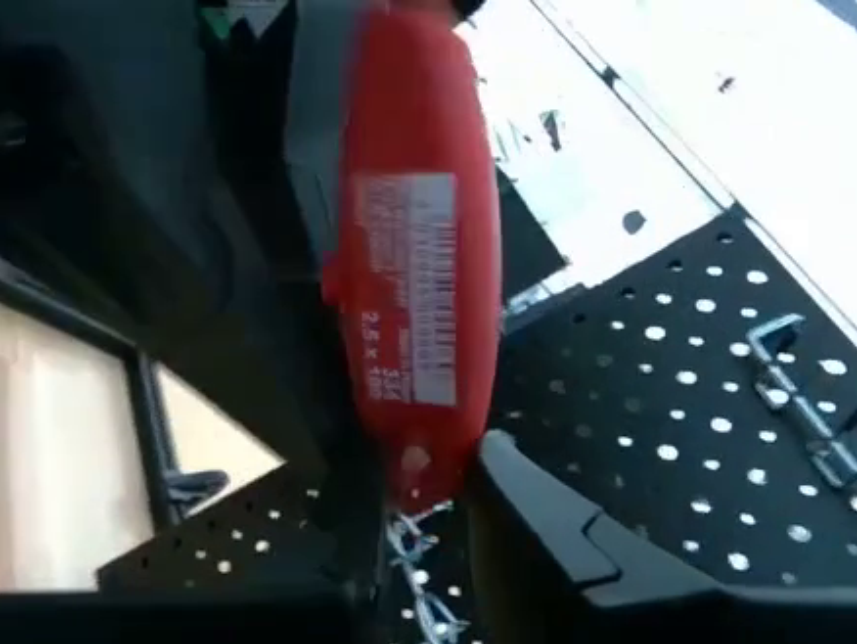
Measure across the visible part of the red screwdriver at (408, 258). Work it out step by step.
True size ≈ 2.5 cm
Edges: (325, 258), (499, 258)
Size in the image = 499 - 325 = 174 px
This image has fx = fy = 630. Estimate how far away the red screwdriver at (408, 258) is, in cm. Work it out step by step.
Distance from the camera = focal length · true size / size in the image = 630 · 2.5 / 174 = 9.1 cm
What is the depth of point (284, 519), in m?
0.361
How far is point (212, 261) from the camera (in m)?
0.096
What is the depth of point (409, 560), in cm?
31.2
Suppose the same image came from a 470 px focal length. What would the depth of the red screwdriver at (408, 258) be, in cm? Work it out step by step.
Distance from the camera = focal length · true size / size in the image = 470 · 2.5 / 174 = 6.8 cm
